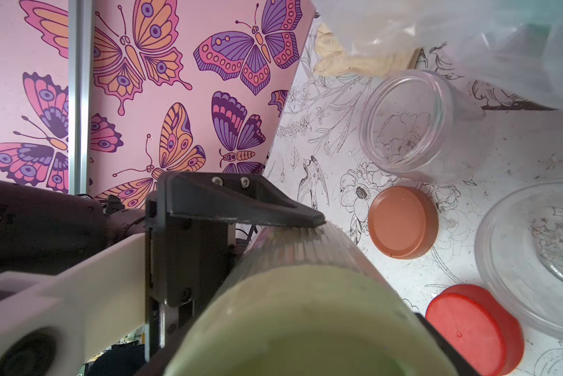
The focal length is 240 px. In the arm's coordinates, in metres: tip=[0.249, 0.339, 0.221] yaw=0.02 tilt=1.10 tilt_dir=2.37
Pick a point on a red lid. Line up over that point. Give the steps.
Red lid: pixel (466, 315)
Spot straight below the gripper: (496, 288)
Error right in the picture ≈ -0.016 m
Error up in the picture ≈ -0.021 m
Picture right, in the arm's axes = (cos(yaw), sin(yaw)) = (cos(0.02), sin(0.02)) = (1.000, 0.020)
Picture up, in the arm's axes = (-sin(yaw), cos(yaw)) = (-0.020, 1.000)
Move = error right × picture right + error up × picture up = -0.016 × (1.000, 0.020) + (-0.021) × (-0.020, 1.000) = (-0.016, -0.021) m
Target = tip + move = (0.249, 0.339) + (-0.016, -0.021) = (0.233, 0.318) m
Length of the move = √((-0.016)² + (-0.021)²) = 0.026 m
Already lined up (within 0.02 m)? 0.026 ≥ 0.02, so no
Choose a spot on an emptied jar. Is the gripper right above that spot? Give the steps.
Emptied jar: pixel (426, 136)
Spot straight below the gripper: (496, 288)
Error right in the picture ≈ 0.005 m (measured parallel to the ground, though from here the point appears left of the landing spot)
Error up in the picture ≈ 0.107 m
Picture right, in the arm's axes = (cos(yaw), sin(yaw)) = (cos(0.02), sin(0.02)) = (1.000, 0.020)
Picture up, in the arm's axes = (-sin(yaw), cos(yaw)) = (-0.020, 1.000)
Move = error right × picture right + error up × picture up = 0.005 × (1.000, 0.020) + 0.107 × (-0.020, 1.000) = (0.003, 0.107) m
Target = tip + move = (0.249, 0.339) + (0.003, 0.107) = (0.252, 0.446) m
Length of the move = √(0.003² + 0.107²) = 0.107 m
Lined up (within 0.02 m)? 0.107 ≥ 0.02, so no
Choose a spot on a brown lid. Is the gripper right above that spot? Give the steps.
Brown lid: pixel (403, 221)
Spot straight below the gripper: (496, 288)
Error right in the picture ≈ -0.075 m
Error up in the picture ≈ 0.063 m
Picture right, in the arm's axes = (cos(yaw), sin(yaw)) = (cos(0.02), sin(0.02)) = (1.000, 0.020)
Picture up, in the arm's axes = (-sin(yaw), cos(yaw)) = (-0.020, 1.000)
Move = error right × picture right + error up × picture up = -0.075 × (1.000, 0.020) + 0.063 × (-0.020, 1.000) = (-0.076, 0.061) m
Target = tip + move = (0.249, 0.339) + (-0.076, 0.061) = (0.173, 0.400) m
Length of the move = √((-0.076)² + 0.061²) = 0.097 m
Lined up (within 0.02 m)? 0.097 ≥ 0.02, so no
